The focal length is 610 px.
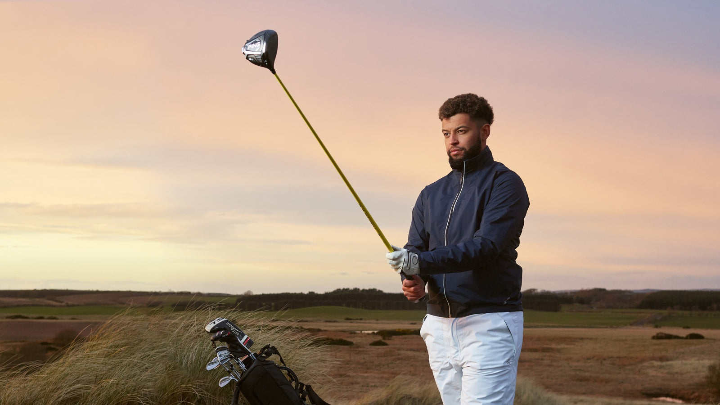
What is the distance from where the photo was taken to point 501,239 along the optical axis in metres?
3.42

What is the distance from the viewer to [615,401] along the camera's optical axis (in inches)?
432

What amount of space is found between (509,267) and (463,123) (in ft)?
3.01

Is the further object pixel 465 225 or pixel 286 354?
pixel 286 354

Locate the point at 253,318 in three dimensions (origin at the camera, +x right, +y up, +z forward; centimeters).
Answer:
(-151, -164, 865)

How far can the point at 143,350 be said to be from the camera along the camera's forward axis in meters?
7.23

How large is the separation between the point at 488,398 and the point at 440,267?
32.9 inches

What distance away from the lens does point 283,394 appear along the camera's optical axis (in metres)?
4.91

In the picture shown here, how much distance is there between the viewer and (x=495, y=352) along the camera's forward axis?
3457 mm

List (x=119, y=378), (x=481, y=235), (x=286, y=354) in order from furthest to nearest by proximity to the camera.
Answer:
(x=286, y=354) > (x=119, y=378) > (x=481, y=235)

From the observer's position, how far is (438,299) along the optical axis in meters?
3.72

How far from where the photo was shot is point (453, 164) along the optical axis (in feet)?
12.9

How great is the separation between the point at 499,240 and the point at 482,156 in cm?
66

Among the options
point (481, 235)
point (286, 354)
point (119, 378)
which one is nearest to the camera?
point (481, 235)

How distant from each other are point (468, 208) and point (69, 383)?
16.4 feet

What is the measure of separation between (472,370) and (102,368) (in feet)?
15.7

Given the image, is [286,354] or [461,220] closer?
[461,220]

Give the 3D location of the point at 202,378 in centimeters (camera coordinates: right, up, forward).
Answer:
(-183, -204, 711)

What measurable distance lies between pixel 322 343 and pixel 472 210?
5.64 m

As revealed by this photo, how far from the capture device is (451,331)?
11.9 feet

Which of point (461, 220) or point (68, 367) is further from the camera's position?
point (68, 367)

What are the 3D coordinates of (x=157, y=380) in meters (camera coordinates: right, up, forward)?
(-2.22, -1.94, 6.71)

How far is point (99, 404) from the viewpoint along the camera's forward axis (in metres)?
6.38
